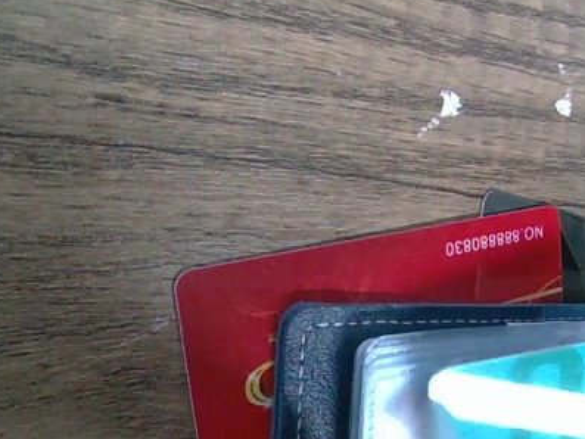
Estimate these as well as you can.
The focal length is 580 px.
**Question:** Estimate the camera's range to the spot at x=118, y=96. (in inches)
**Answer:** approx. 3.3 in

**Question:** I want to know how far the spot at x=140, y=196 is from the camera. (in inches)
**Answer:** approx. 3.4 in

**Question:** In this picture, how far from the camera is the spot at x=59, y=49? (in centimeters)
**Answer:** approx. 8.1 cm

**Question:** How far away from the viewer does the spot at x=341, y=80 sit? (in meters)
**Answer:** approx. 0.102 m

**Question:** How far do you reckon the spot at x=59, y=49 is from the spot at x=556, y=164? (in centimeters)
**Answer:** approx. 10.1 cm

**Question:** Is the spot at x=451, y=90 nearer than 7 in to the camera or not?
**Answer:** yes

